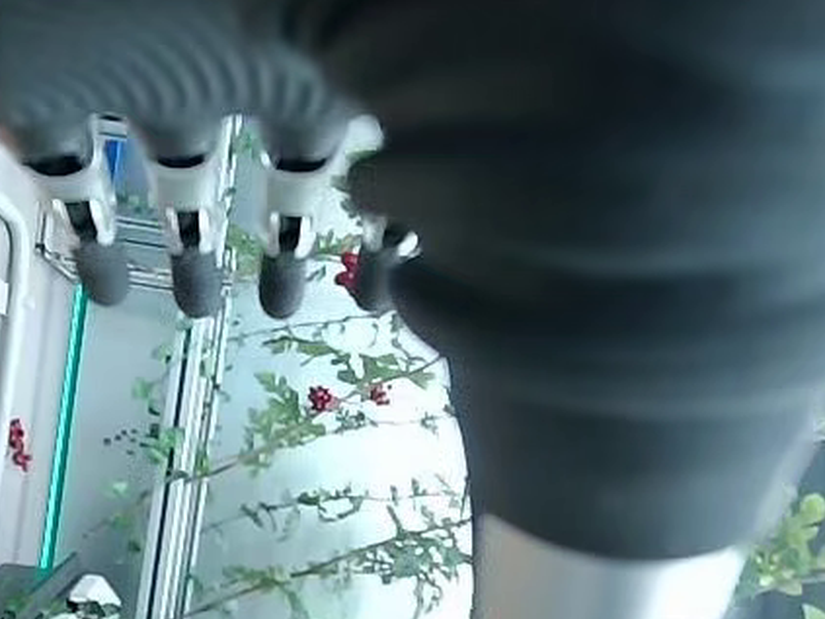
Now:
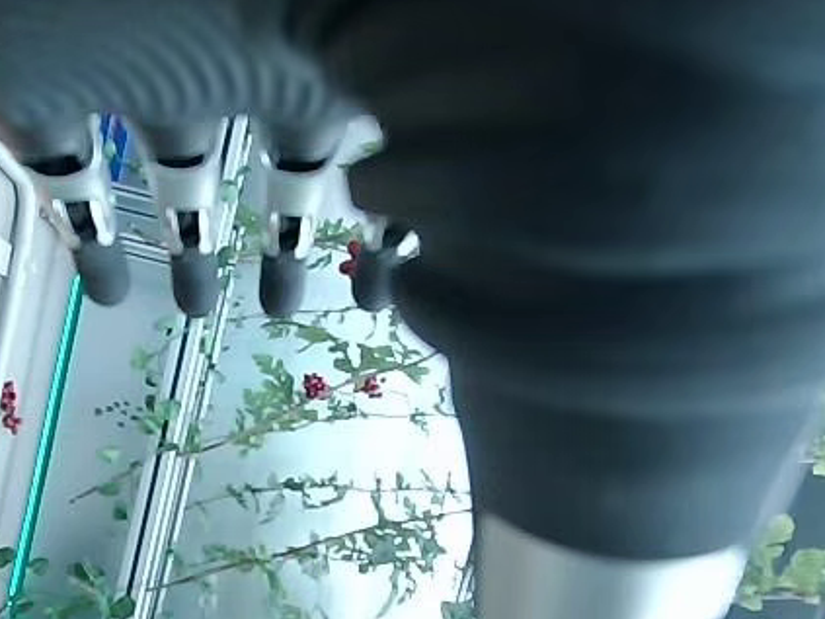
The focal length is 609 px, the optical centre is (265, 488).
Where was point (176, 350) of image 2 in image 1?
[176, 377]
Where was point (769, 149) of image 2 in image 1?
on the gripper
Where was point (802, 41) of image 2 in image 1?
on the gripper
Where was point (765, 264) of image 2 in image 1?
on the gripper
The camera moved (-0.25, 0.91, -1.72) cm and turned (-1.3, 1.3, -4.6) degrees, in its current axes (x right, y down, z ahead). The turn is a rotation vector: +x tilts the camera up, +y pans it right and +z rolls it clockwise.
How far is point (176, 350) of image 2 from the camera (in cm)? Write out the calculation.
Match in image 1: (176, 377)
Lens distortion: small
Corrected for the turn = (176, 377) rotated by (1.3, -1.3, 4.6) degrees = (171, 355)
Shift in x = 171 - 176 = -5 px, too small to triangulate
Estimated depth ≈ 84.2 cm
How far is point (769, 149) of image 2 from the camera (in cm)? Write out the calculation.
Match in image 1: it moves with the camera, so can't triangulate
Estimated depth ≈ 4.9 cm
